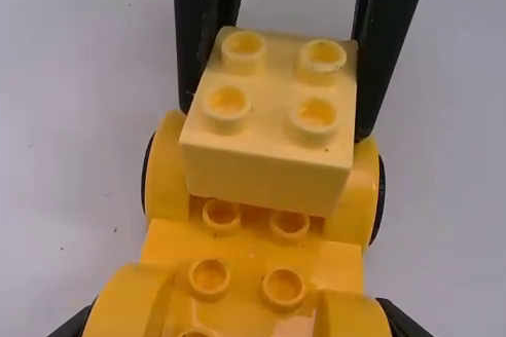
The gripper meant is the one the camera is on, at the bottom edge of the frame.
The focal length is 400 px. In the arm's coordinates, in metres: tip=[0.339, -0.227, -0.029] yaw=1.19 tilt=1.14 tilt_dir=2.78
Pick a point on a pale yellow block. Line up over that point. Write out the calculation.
Pale yellow block: at (267, 176)
Spot straight below the gripper: (234, 325)
Gap right in the image: about 0.008 m
Gap up in the image: about 0.017 m
Image right, in the arm's axes = (cos(yaw), sin(yaw)) = (cos(1.19), sin(1.19)) = (0.372, 0.928)
Image up, in the arm's axes = (-sin(yaw), cos(yaw)) = (-0.928, 0.372)
Move = gap right * image right + gap up * image up = 0.008 * (0.372, 0.928) + 0.017 * (-0.928, 0.372) = (-0.013, 0.014) m
Target = tip + move = (0.339, -0.227) + (-0.013, 0.014) = (0.326, -0.213) m
Length of the move = sqrt((-0.013)^2 + 0.014^2) = 0.019 m
Lined up before the move (within 0.02 m)? 0.019 < 0.02, so yes
